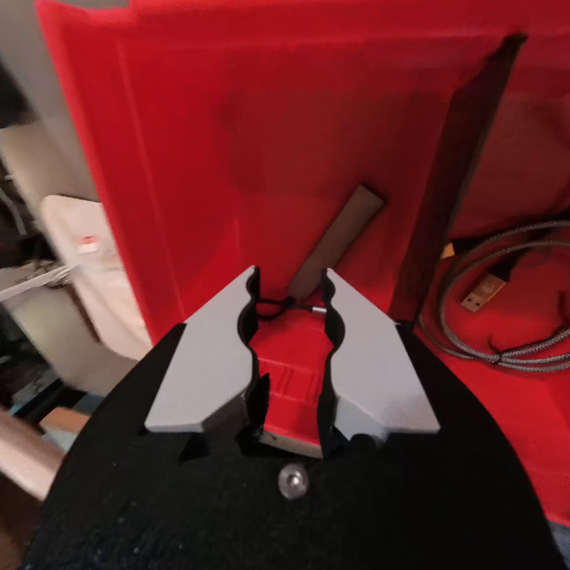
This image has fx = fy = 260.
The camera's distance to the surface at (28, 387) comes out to 2009 mm.
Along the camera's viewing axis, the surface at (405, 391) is 69 mm out.
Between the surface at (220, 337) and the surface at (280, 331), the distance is 168 mm.
